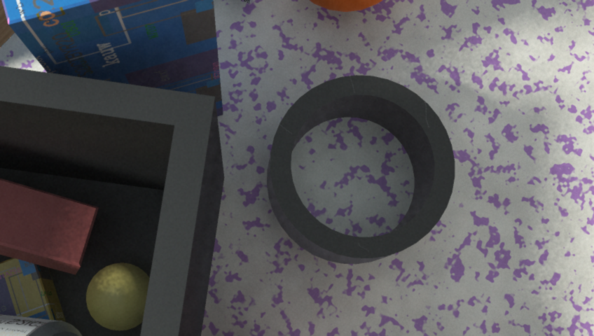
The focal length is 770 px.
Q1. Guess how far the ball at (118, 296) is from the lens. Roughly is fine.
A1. 39 cm

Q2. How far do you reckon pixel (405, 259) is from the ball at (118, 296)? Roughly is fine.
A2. 16 cm

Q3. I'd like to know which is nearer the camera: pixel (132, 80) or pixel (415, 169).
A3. pixel (132, 80)

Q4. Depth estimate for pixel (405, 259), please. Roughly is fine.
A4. 44 cm

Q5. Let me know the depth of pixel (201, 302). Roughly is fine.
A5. 38 cm

